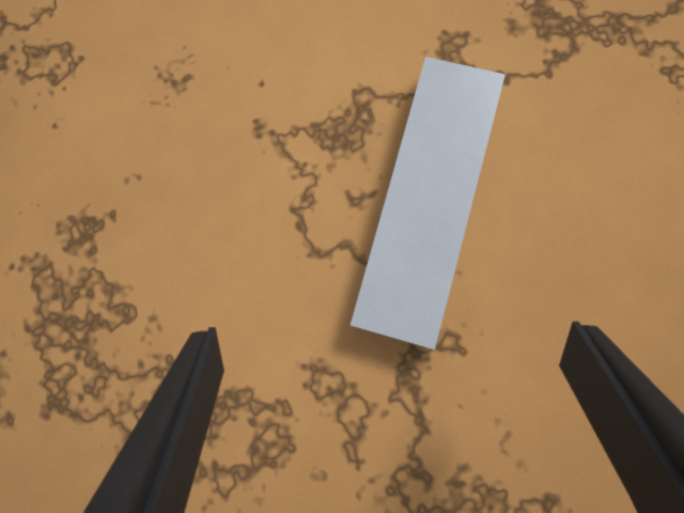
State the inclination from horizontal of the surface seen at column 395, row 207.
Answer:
Approximately 0°.
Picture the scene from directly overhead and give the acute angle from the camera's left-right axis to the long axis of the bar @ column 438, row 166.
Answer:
Approximately 74°.
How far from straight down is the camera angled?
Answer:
Approximately 9°.
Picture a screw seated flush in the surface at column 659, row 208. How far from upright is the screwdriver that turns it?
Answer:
Approximately 0°.
